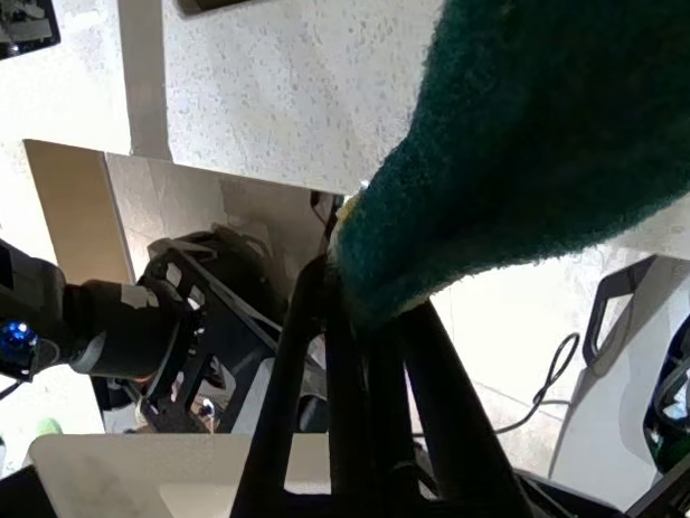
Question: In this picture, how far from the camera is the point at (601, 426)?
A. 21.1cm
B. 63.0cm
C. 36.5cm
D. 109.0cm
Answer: D

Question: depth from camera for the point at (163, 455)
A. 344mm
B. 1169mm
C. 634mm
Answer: A

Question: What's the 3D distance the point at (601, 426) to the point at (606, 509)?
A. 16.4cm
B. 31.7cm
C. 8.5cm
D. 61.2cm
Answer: B

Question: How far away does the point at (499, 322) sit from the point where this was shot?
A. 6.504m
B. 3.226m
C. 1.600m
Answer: C

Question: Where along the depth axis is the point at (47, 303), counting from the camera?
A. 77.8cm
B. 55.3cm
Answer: B

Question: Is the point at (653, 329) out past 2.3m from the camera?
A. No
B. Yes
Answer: A

